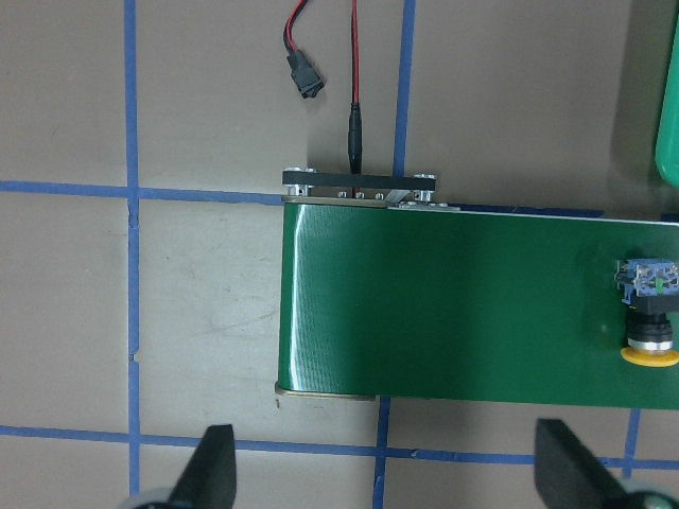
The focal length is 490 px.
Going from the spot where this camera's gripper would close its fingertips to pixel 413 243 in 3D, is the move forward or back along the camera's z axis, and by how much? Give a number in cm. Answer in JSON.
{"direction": "forward", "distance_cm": 21.7}

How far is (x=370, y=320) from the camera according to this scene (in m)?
0.39

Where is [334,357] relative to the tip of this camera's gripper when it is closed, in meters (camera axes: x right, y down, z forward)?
(-0.019, 0.024, 0.228)

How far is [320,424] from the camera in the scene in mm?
476

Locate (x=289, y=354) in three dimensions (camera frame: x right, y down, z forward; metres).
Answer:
(-0.044, 0.080, 0.389)

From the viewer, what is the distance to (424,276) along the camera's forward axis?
0.38 meters

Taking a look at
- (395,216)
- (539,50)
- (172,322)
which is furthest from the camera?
(172,322)

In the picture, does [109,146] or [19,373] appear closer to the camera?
[109,146]

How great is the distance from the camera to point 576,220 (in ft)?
1.23

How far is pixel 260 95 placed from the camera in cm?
43.2

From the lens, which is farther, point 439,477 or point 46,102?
point 439,477

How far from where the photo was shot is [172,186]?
0.44 meters

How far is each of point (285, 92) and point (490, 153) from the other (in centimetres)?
18.9

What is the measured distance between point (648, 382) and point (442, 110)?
0.926ft

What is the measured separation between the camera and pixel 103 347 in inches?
18.36

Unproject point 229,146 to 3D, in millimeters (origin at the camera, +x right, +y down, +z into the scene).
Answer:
(-102, -96, 439)

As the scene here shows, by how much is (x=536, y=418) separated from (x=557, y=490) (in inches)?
14.93

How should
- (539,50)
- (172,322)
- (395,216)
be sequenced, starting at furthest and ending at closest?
1. (172,322)
2. (539,50)
3. (395,216)

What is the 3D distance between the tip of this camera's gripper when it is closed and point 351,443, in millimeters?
343

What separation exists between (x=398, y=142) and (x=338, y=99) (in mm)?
65

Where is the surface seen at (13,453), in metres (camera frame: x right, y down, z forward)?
(-0.328, 0.198, 0.483)

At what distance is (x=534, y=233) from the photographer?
1.235 ft

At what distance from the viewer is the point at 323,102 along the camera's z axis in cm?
43.3

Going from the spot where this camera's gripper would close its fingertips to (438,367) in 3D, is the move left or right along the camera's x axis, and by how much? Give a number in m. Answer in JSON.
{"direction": "right", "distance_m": 0.063}

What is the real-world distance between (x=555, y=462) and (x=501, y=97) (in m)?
0.37

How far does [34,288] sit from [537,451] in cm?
46.9

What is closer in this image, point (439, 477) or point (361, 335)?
point (361, 335)
